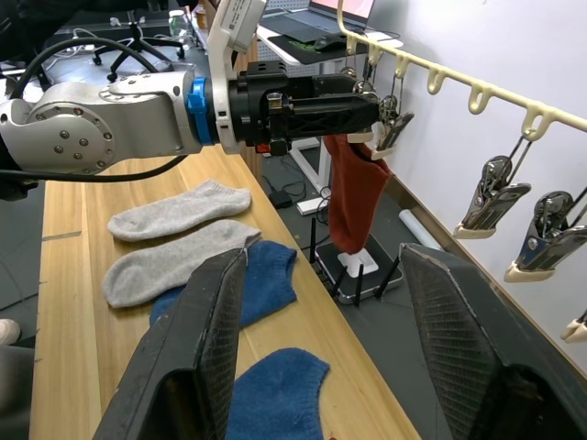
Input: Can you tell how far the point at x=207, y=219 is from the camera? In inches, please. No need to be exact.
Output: 19 in
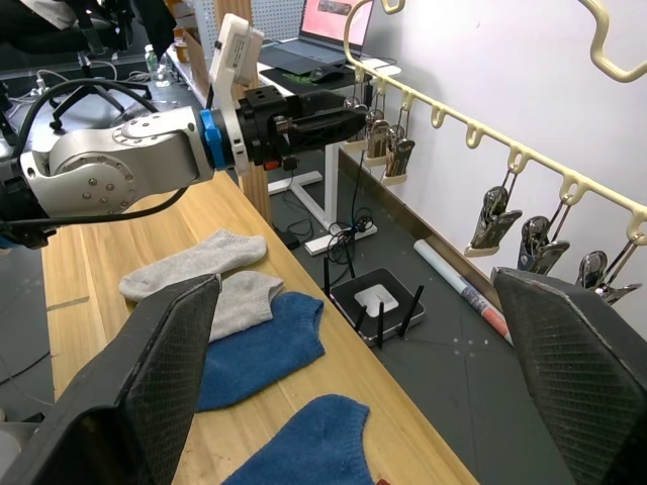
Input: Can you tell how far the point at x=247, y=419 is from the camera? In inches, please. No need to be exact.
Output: 15 in
